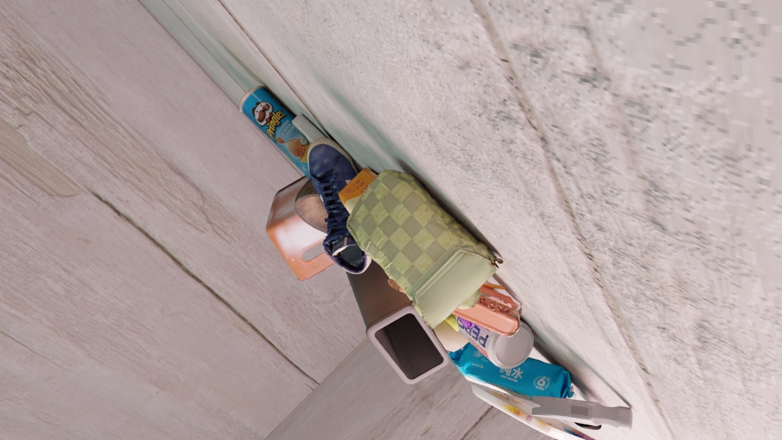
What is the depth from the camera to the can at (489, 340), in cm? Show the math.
Edge pixels: (459, 331), (533, 336)
Physical size parallel to the image plane ≈ 11.9 cm
Apparent size = √((533 − 459)² + (336 − 331)²) = 74 px
Focal length ≈ 560 px
Distance = focal length × physical size / apparent size = 560 × 11.9 / 74 = 90.1 cm
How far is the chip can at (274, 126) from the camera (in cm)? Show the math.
Edge pixels: (240, 103), (309, 173)
Physical size parallel to the image plane ≈ 20.3 cm
Apparent size = √((309 − 240)² + (173 − 103)²) = 98 px
Distance = focal length × physical size / apparent size = 560 × 20.3 / 98 = 116.0 cm
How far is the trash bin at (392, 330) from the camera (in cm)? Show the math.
Edge pixels: (352, 274), (432, 374)
Physical size parallel to the image plane ≈ 24.2 cm
Apparent size = √((432 − 352)² + (374 − 274)²) = 128 px
Distance = focal length × physical size / apparent size = 560 × 24.2 / 128 = 105.9 cm
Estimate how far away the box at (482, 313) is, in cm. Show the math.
Edge pixels: (389, 279), (516, 332)
Physical size parallel to the image plane ≈ 18.1 cm
Apparent size = √((516 − 389)² + (332 − 279)²) = 138 px
Distance = focal length × physical size / apparent size = 560 × 18.1 / 138 = 73.4 cm
